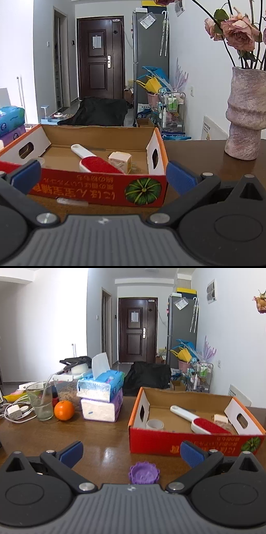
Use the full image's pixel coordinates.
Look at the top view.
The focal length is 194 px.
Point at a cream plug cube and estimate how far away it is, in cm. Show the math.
Location: (120, 160)
Edges: (108, 160), (131, 164)
Apparent span = √((131 − 108)² + (164 − 160)²) = 23 px
Actual span ≈ 4.8 cm
Distance = focal length × actual span ÷ apparent span = 194 × 4.8 ÷ 23 = 40.5 cm
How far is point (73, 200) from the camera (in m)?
0.316
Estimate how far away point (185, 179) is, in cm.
10.0
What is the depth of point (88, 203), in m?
0.309
